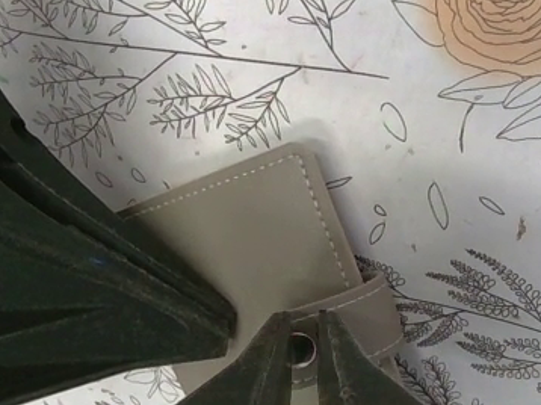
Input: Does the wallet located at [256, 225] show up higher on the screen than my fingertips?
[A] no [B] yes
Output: B
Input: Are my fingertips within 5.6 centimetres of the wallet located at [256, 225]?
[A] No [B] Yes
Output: B
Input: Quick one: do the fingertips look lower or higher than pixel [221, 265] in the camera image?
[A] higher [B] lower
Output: B
